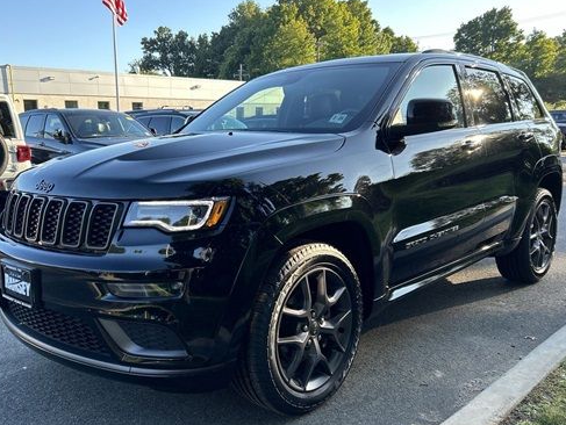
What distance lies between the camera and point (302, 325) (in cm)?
274

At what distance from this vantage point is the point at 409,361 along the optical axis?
3496mm

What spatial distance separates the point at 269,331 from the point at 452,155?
196 centimetres

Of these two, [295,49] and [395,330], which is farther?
[295,49]

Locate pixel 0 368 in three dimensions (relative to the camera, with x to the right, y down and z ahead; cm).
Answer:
(-179, 99, 328)

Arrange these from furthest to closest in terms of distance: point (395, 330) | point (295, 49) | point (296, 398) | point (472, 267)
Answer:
point (295, 49), point (472, 267), point (395, 330), point (296, 398)

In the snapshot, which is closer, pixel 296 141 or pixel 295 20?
pixel 296 141

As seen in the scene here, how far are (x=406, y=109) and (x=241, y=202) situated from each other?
4.98ft

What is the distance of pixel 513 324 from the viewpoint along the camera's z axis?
4123 mm

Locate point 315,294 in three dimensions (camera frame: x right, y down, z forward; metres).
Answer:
(0.17, 0.43, 2.81)

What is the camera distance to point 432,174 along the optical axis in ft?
11.5

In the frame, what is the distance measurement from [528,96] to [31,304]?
4605 mm

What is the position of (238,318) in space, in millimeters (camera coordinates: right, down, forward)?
(-195, 469, 2355)

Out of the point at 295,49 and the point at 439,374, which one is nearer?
the point at 439,374

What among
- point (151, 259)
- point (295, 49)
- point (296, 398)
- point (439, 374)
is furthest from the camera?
point (295, 49)

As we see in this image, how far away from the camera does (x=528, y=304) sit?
457cm

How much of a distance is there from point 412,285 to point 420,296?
1.39 metres

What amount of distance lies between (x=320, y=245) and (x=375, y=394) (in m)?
0.99

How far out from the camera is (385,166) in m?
3.13

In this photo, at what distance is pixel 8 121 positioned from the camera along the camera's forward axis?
8.08 metres

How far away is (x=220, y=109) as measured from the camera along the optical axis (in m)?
4.16

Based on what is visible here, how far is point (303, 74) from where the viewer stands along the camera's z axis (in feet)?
13.3

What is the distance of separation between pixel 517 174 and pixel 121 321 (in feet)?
11.7
